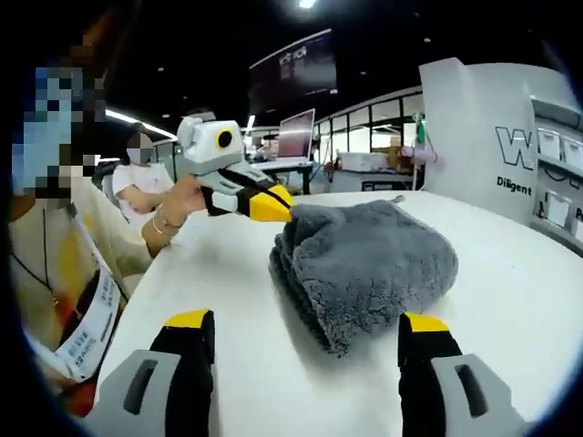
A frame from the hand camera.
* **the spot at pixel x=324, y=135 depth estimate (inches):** 234.5
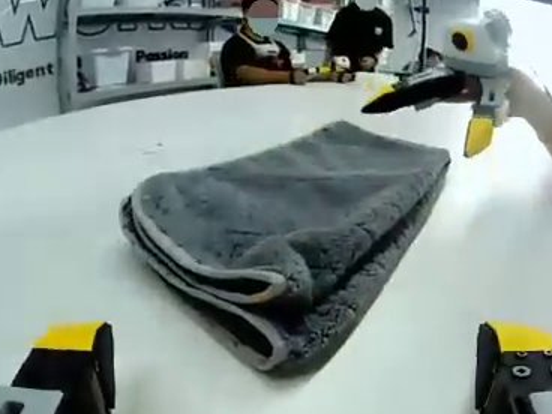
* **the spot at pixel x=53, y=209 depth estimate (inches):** 10.4
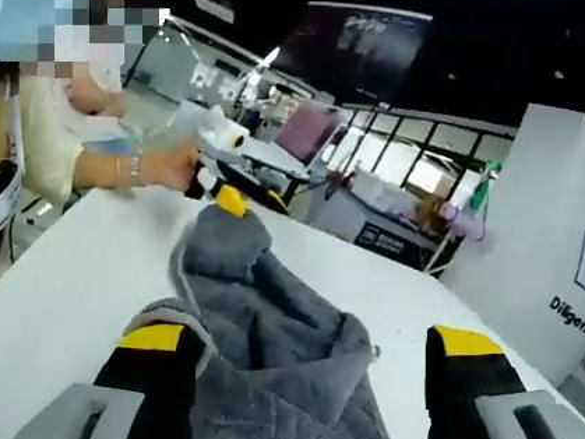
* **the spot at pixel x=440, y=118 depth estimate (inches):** 167.3
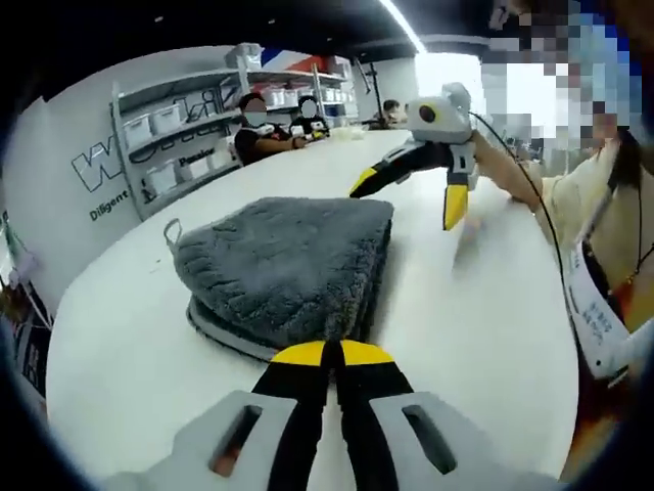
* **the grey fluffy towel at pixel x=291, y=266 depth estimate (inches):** 6.0
